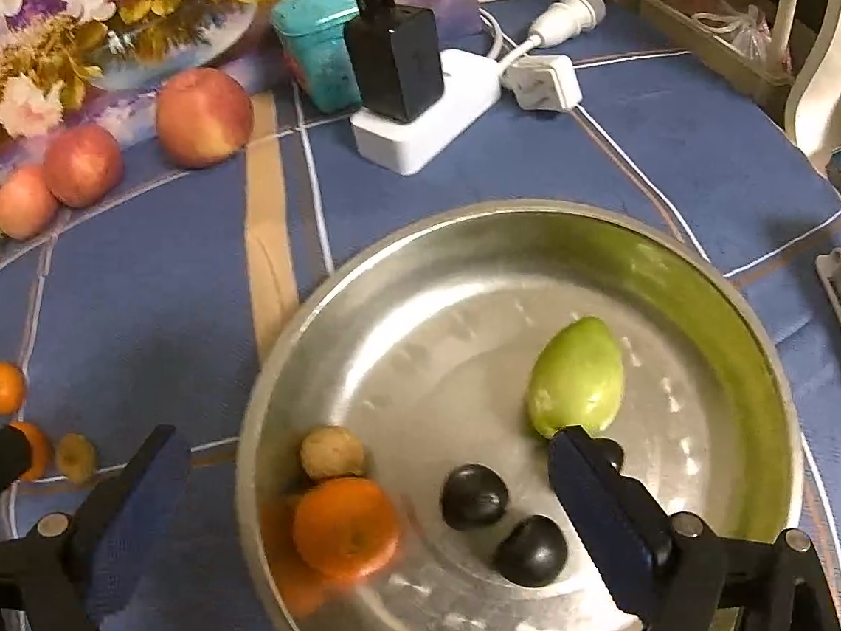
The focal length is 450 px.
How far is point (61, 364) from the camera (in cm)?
25.5
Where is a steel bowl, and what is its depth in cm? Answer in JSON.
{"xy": [737, 314], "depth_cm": 15.2}
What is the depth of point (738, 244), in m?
0.20
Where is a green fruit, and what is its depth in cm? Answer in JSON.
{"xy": [577, 376], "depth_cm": 15.5}
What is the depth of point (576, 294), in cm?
20.7
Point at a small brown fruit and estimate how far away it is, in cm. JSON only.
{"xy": [332, 452], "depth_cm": 17.2}
